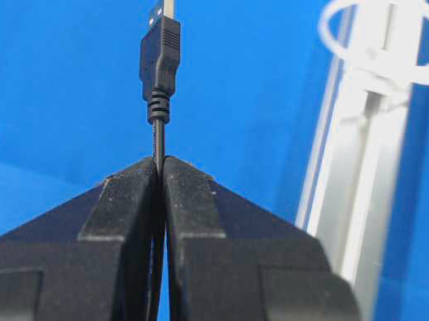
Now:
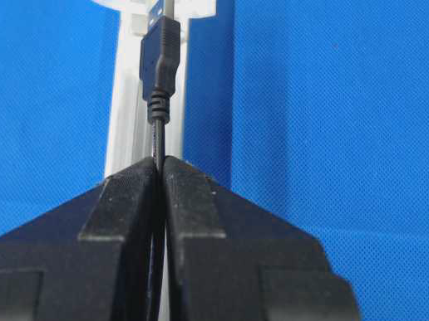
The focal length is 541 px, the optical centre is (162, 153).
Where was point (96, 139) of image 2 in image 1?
[286, 177]
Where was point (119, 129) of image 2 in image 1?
[329, 177]
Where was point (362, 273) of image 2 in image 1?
out of view
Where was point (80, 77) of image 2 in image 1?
[277, 113]
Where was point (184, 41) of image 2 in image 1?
[404, 103]
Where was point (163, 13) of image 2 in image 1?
moved
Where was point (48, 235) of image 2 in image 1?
on the gripper
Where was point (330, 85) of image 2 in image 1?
out of view
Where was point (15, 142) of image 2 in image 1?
[208, 164]
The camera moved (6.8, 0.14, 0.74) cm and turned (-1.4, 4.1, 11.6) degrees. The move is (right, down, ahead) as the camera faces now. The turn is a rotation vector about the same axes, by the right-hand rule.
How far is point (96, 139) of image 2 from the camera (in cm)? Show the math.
Match in image 1: (286, 177)
Lens distortion: small
With the camera's turn undone = (286, 177) rotated by (1.4, -4.1, -11.6) degrees = (247, 142)
Parallax in x = 247 − 96 = 151 px
Pixels from centre = 247 − 162 = 85 px
Depth = (focal length × move right − pixels from centre × move ahead) / parallax = (541 × 6.8 − 85 × 0.74) / 151 = (3678.8 − 62.9) / 151 = 3615.9 / 151 = 23.9 cm
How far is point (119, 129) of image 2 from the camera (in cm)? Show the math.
Match in image 1: (329, 177)
Lens distortion: small
With the camera's turn undone = (329, 177) rotated by (1.4, -4.1, -11.6) degrees = (288, 134)
Parallax in x = 288 − 119 = 169 px
Pixels from centre = 288 − 162 = 126 px
Depth = (focal length × move right − pixels from centre × move ahead) / parallax = (541 × 6.8 − 126 × 0.74) / 169 = (3678.8 − 93.24) / 169 = 3585.56 / 169 = 21.2 cm
